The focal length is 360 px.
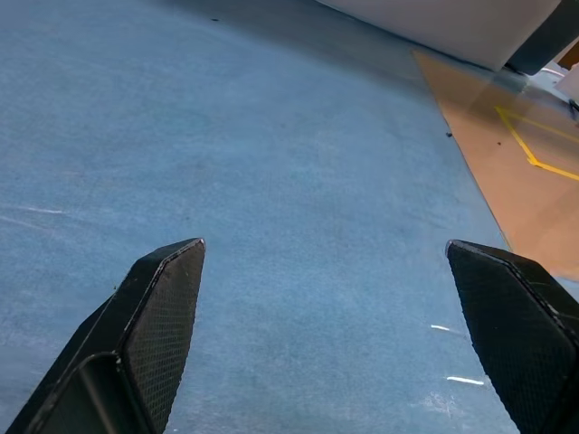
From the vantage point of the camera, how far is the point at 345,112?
0.32m

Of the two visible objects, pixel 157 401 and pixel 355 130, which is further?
pixel 355 130

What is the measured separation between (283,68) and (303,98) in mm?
50

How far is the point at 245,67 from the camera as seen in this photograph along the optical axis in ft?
1.02

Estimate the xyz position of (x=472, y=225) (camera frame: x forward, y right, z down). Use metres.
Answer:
(0.267, 0.142, 0.005)

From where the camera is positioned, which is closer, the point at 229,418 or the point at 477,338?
the point at 477,338

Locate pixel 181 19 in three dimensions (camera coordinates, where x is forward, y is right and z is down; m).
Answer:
(0.331, -0.096, -0.187)

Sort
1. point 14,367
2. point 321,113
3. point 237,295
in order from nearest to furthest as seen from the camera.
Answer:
1. point 14,367
2. point 237,295
3. point 321,113

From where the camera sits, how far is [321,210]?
0.705ft

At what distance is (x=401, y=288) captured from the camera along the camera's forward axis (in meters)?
0.19

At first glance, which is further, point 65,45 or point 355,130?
point 355,130

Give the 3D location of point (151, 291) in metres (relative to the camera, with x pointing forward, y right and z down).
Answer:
(0.069, -0.026, 0.014)

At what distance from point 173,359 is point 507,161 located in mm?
420

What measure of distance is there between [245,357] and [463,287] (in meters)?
0.08

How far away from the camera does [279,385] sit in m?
0.14

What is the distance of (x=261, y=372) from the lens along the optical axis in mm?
136

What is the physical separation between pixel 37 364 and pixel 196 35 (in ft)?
0.97

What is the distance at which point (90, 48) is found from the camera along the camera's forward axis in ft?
0.80

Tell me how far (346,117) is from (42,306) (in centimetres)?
26.6

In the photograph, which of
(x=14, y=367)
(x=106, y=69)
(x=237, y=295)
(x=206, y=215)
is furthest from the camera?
(x=106, y=69)

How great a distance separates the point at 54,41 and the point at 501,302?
28.9cm

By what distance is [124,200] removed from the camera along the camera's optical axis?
16.7 cm

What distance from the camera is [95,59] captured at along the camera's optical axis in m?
0.24
